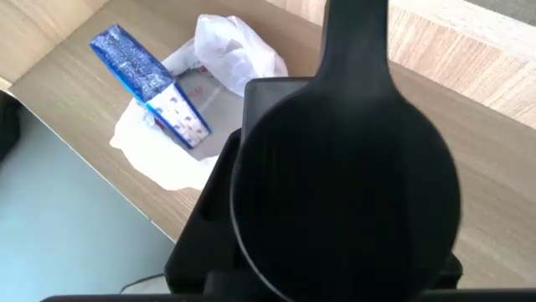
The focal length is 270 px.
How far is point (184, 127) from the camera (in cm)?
41.9
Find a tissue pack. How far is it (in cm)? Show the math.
Position in the image: (147, 80)
Edges: (137, 99), (168, 70)
Size in pixels = √((168 − 137)² + (99 − 70)²) = 42 px
Actual size ≈ 5.3 cm
Depth = focal length × actual size ÷ size in pixels = 270 × 5.3 ÷ 42 = 34.1 cm
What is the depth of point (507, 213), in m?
0.41
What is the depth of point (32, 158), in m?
1.40
